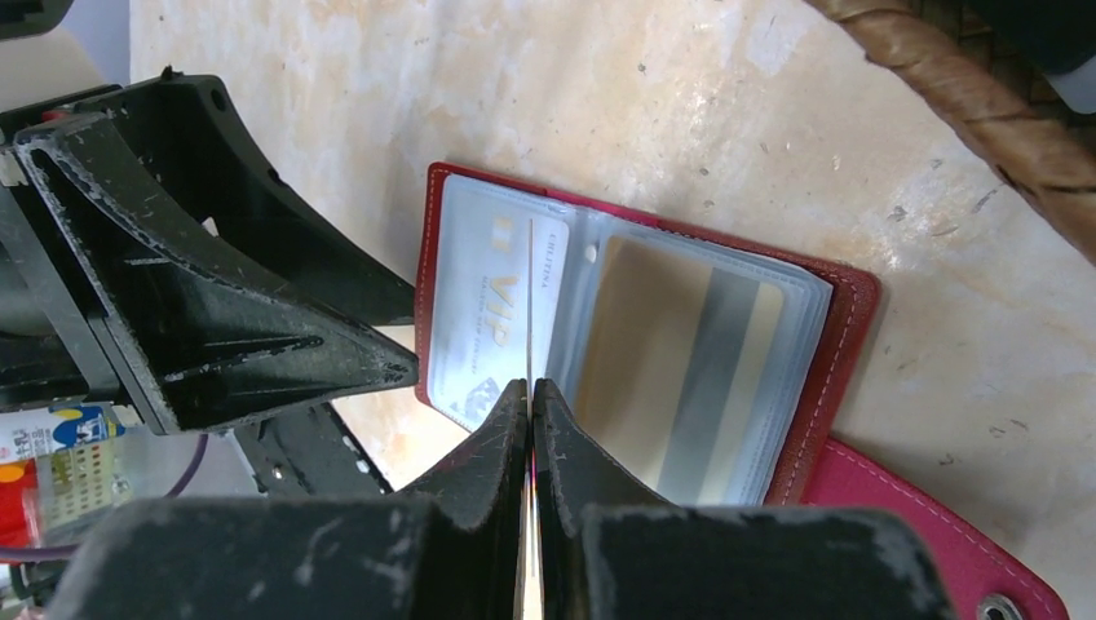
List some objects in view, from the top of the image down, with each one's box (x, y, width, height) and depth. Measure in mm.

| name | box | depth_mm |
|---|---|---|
| brown woven basket | [806, 0, 290, 265] | 107 |
| black plastic object | [0, 68, 417, 366] | 172 |
| red card holder wallet | [415, 163, 466, 341] | 129 |
| pink leather wallet | [801, 437, 267, 183] | 116 |

